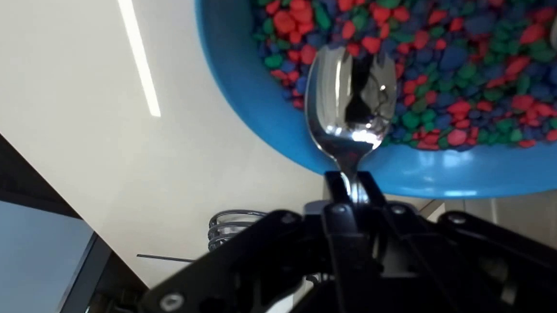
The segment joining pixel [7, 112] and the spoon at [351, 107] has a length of 34.1 cm.
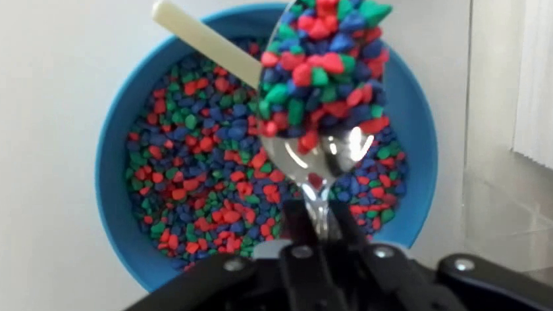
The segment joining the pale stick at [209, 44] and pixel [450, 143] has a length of 19.0 cm.
